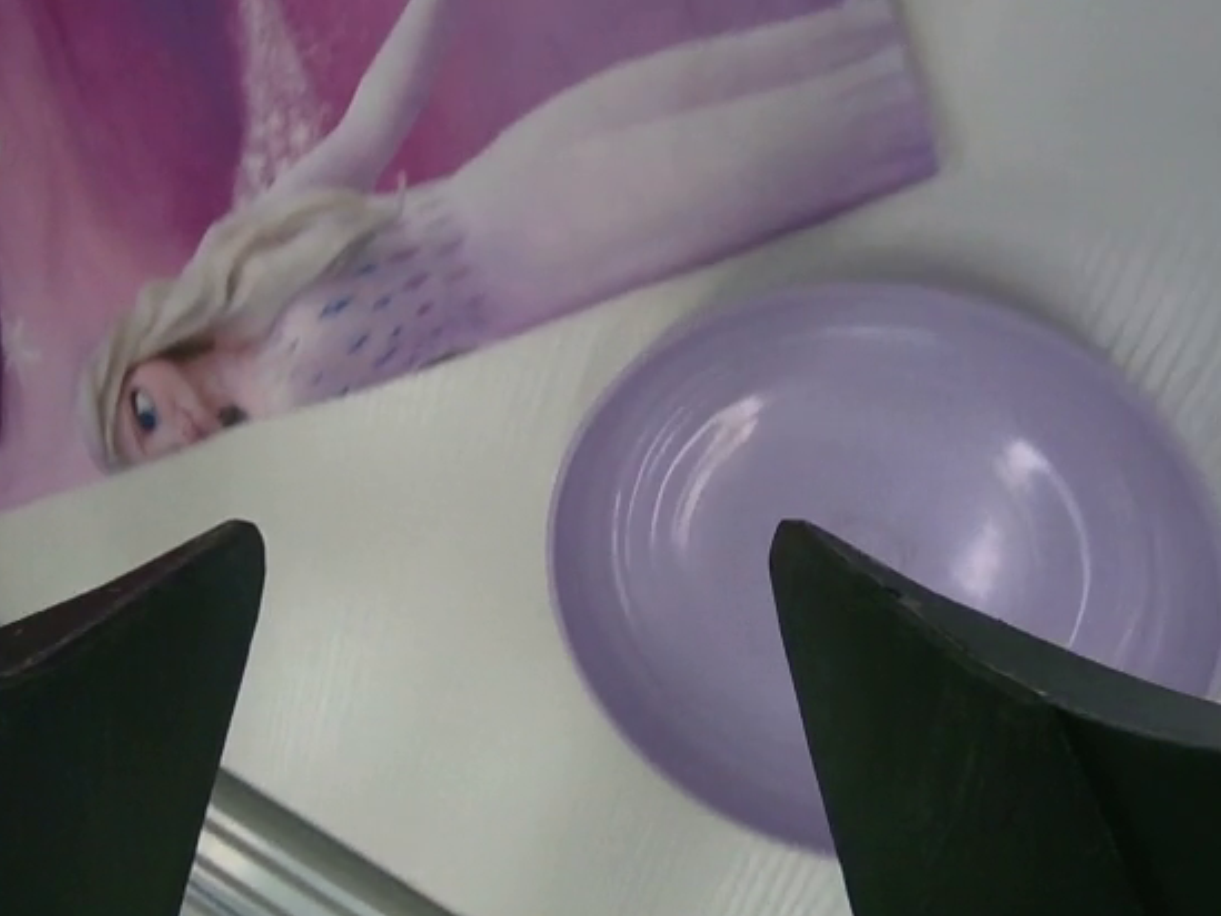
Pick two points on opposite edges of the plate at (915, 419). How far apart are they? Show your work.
Real size: about 20.8 cm
Edge pixels: (576, 660), (1159, 424)
Size in pixels = sqrt((1159 - 576)^2 + (660 - 424)^2) = 629 px
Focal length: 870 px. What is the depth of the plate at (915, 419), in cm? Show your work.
Distance = focal length * real size / size in pixels = 870 * 20.8 / 629 = 28.8 cm
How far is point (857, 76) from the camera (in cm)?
24.5
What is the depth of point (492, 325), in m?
0.31
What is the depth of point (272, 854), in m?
0.45
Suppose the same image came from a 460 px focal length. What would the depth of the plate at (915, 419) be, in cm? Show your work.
Distance = focal length * real size / size in pixels = 460 * 20.8 / 629 = 15.2 cm
